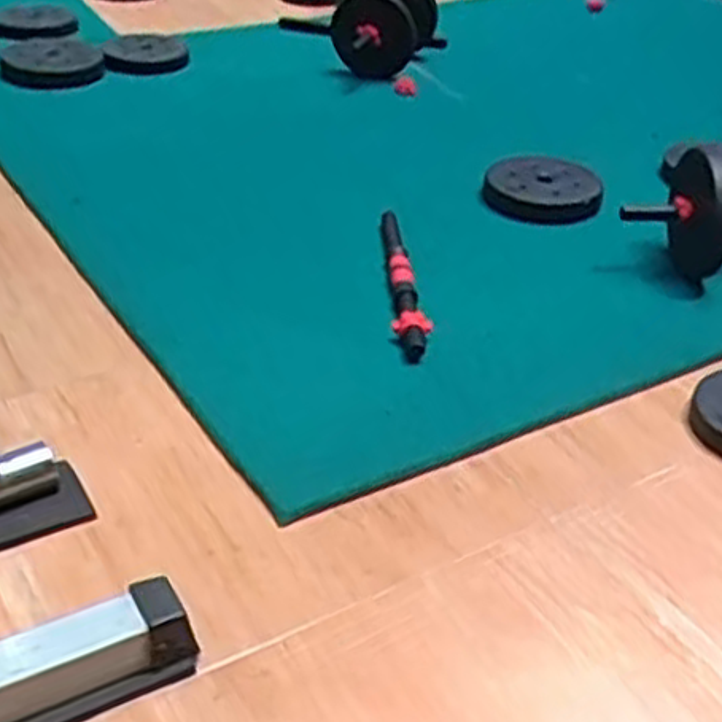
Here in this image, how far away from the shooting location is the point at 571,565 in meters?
1.04

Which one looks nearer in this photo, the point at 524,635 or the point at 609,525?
the point at 524,635

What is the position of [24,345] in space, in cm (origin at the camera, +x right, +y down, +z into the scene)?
(-40.6, -1.7, 131.3)

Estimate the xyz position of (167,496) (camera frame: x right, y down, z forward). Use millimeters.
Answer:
(-196, 140, 1081)

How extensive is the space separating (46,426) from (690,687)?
74.6cm

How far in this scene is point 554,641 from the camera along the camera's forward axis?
37.79 inches

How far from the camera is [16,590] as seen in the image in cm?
100.7

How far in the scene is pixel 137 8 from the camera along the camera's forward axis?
7.363 feet

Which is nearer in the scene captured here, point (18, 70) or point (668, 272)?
point (668, 272)

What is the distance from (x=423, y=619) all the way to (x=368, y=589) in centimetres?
6.1

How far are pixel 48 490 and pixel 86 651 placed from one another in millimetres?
257

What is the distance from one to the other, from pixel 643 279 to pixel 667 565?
0.51 metres

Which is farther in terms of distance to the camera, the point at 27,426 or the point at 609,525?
the point at 27,426

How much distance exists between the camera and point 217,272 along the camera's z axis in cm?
172.4

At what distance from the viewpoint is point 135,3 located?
2.24 meters

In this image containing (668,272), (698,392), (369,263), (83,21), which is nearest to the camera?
(698,392)

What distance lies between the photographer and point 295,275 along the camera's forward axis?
174.2cm

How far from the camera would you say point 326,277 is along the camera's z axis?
5.749 feet

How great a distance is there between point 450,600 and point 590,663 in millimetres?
148

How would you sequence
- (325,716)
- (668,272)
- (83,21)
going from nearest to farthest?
1. (325,716)
2. (668,272)
3. (83,21)

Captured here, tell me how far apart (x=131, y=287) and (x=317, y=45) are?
0.69m

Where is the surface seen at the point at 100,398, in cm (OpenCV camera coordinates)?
(-29.4, 4.4, 122.0)

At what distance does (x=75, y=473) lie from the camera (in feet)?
3.65
